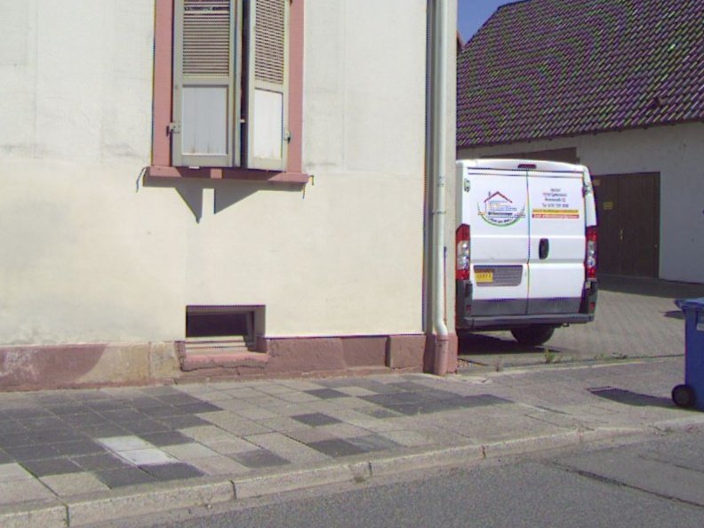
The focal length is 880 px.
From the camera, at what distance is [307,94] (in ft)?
26.0

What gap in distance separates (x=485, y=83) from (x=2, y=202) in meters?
25.8

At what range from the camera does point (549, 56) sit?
95.7ft

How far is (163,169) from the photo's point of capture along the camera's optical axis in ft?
23.4

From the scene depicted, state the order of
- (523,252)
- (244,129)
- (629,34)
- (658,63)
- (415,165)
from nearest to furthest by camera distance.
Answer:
1. (244,129)
2. (415,165)
3. (523,252)
4. (658,63)
5. (629,34)

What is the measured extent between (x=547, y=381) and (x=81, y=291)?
443 centimetres

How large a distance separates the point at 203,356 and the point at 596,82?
20.9 m

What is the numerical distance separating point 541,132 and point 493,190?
56.0 feet

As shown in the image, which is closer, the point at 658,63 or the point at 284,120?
the point at 284,120

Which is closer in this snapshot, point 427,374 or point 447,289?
point 427,374

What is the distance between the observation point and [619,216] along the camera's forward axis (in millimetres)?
24858

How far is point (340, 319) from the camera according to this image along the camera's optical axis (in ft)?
27.1

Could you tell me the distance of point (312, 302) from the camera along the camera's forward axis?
26.4 ft

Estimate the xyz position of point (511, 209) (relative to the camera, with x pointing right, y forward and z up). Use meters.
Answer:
(1.78, 10.77, 0.62)

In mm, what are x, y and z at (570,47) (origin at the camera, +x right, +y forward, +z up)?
(6537, 28782, 6464)

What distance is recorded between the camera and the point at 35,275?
666 cm

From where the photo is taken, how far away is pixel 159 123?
717 centimetres

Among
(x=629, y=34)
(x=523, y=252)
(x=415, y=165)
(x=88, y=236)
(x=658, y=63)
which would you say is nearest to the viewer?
(x=88, y=236)

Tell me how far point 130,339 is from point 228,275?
3.35 feet

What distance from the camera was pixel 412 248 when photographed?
28.3ft

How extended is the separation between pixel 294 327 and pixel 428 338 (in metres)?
1.39

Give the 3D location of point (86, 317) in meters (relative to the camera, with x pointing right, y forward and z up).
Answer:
(-2.15, 6.92, -0.43)

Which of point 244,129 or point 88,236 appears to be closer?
point 88,236
